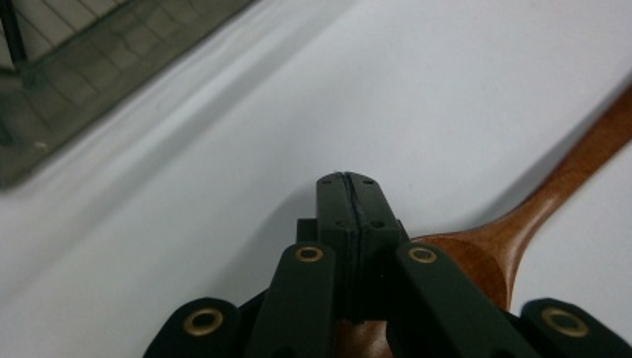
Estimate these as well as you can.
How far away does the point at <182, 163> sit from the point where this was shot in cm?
12.3 cm
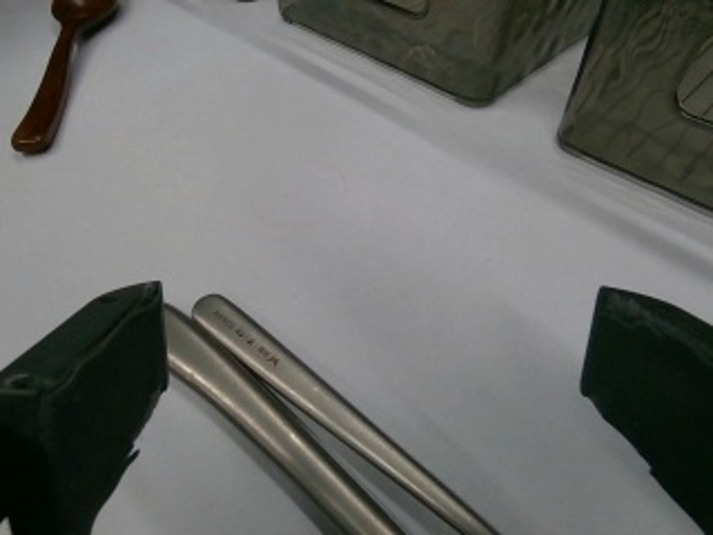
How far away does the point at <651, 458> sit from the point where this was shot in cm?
7.9 cm
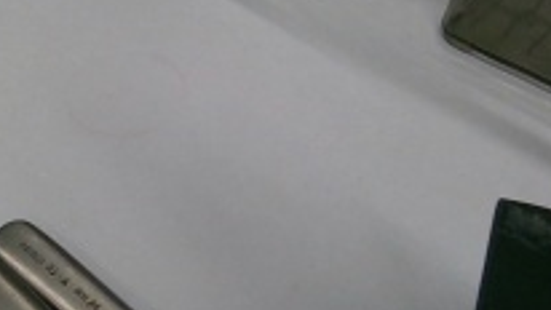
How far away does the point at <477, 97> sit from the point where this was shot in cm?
19.4 cm
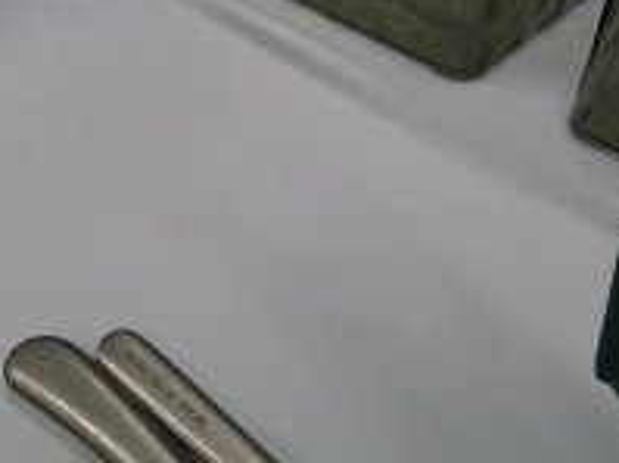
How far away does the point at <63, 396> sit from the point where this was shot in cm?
15.9 cm
